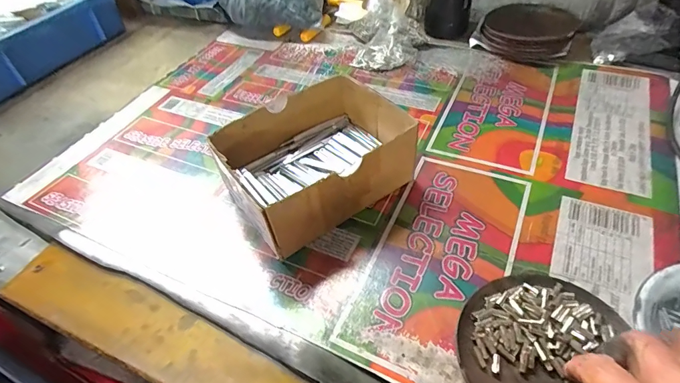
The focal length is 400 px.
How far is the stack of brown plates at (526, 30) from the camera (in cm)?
54.3
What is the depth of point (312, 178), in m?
0.344
